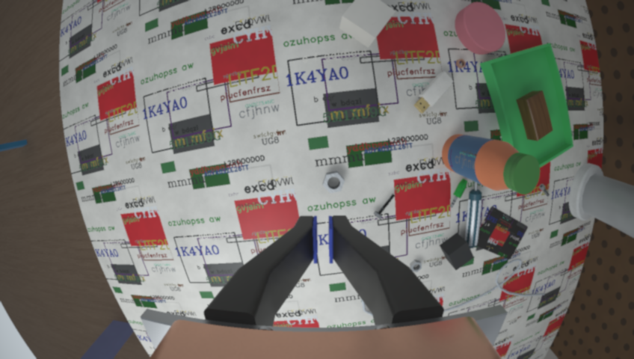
Question: What's the distance to the nut at 336,188 from the camera position? I need it in mm.
Answer: 268

Question: What's the distance to the plug at 459,191 from the camera position? I need it in mm.
Answer: 267

Question: What's the distance to the cube at 457,250 from the camera position? I need it in mm.
Answer: 265

Question: What's the distance to the USB stick at 434,92 from the camera position? I need it in mm.
Answer: 243

